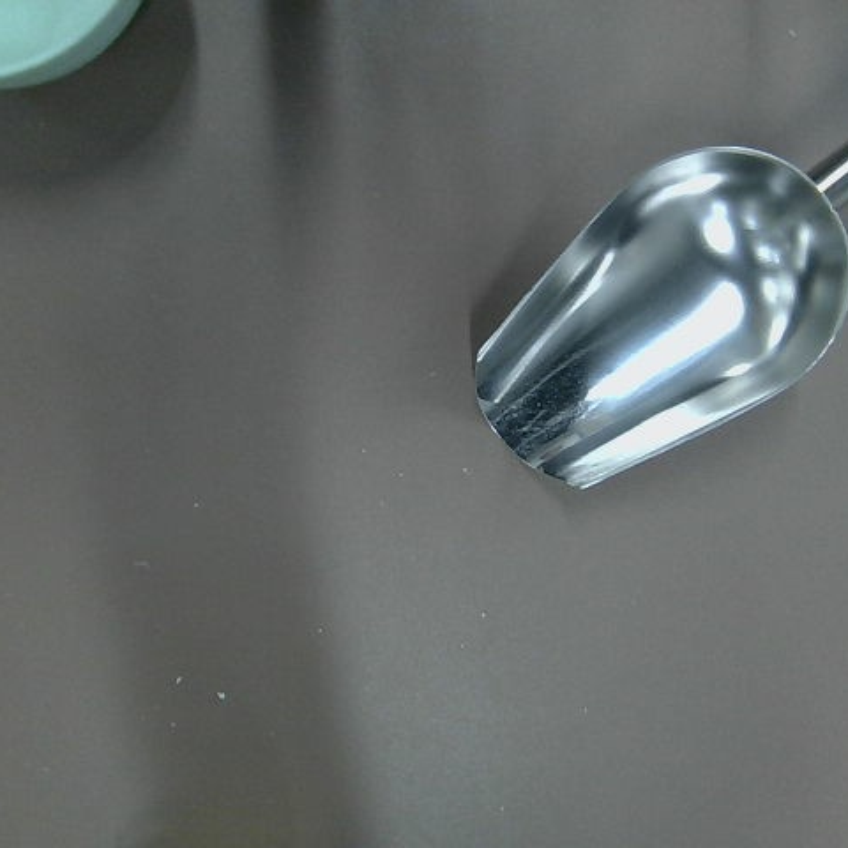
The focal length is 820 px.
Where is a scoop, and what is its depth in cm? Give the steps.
Position in the image: (668, 320)
Opposite edges: (693, 151), (809, 372)
Size in the image = √((809 − 693)² + (372 − 151)²) = 250 px
True size ≈ 9.3 cm
Distance = focal length × true size / size in the image = 820 × 9.3 / 250 = 30.5 cm
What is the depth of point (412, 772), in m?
0.355
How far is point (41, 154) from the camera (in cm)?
33.5
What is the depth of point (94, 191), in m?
0.336
